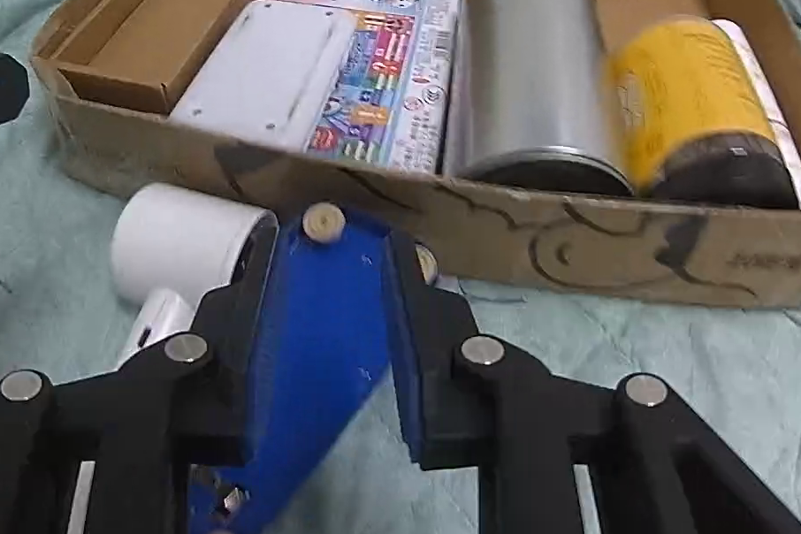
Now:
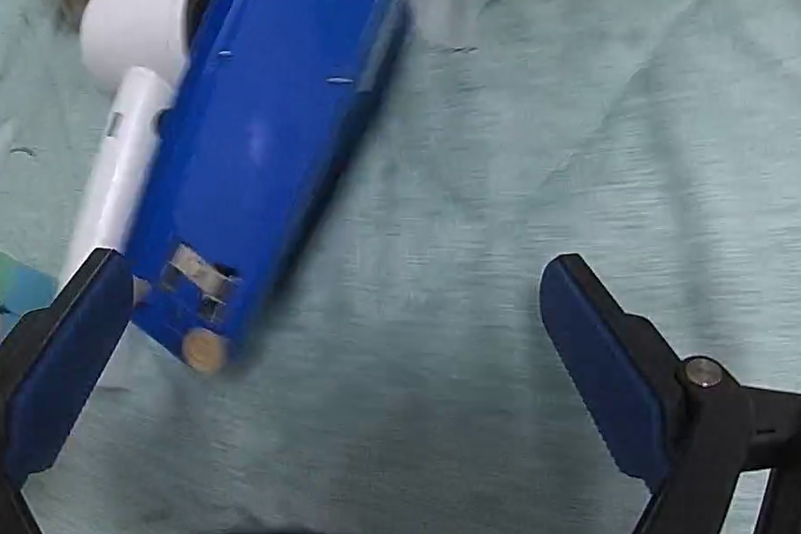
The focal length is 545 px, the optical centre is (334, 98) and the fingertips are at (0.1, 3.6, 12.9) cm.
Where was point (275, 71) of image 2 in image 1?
[308, 347]
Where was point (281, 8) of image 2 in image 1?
[321, 289]
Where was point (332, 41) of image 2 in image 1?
[362, 338]
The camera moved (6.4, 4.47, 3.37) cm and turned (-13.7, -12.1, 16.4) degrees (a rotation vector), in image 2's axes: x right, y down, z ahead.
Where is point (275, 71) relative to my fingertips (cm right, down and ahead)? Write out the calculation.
Match in image 1: (308, 347)
Lens distortion: large, but it mostly cancels out here
Corrected for the turn = (308, 347) rotated by (13.7, 12.1, -16.4) degrees = (471, 189)
Parallax in x = 471 - 275 = 196 px
Pixels from centre = 471 - 334 = 137 px
Depth = (focal length · move right - pixels from centre · move ahead) / parallax = (545 · 6.4 - 137 · 3.37) / 196 = (3488 - 461.69) / 196 = 3026.31 / 196 = 15.4 cm
Right of the camera = (x - centre x) · depth / focal length = (275 - 334) · 15.4 / 545 = -1.7 cm
Down from the camera = (y - centre y) · depth / focal length = (71 - 98) · 15.4 / 545 = -0.8 cm
From the fingertips = (right, down, depth) - fingertips = (-1.7, -0.8, 15.4) - (0.1, 3.6, 12.9) = (-1.8, -4.4, 2.5) cm
Between the fingers? no
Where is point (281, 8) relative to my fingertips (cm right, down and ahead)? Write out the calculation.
Match in image 1: (321, 289)
Lens distortion: small
Corrected for the turn = (321, 289) rotated by (13.7, 12.1, -16.4) degrees = (469, 136)
Parallax in x = 469 - 281 = 188 px
Pixels from centre = 469 - 334 = 135 px
Depth = (focal length · move right - pixels from centre · move ahead) / parallax = (545 · 6.4 - 135 · 3.37) / 188 = (3488 - 454.95) / 188 = 3033.05 / 188 = 16.1 cm
Right of the camera = (x - centre x) · depth / focal length = (281 - 334) · 16.1 / 545 = -1.6 cm
Down from the camera = (y - centre y) · depth / focal length = (8 - 98) · 16.1 / 545 = -2.7 cm
From the fingertips = (right, down, depth) - fingertips = (-1.6, -2.7, 16.1) - (0.1, 3.6, 12.9) = (-1.7, -6.3, 3.2) cm
Between the fingers? no
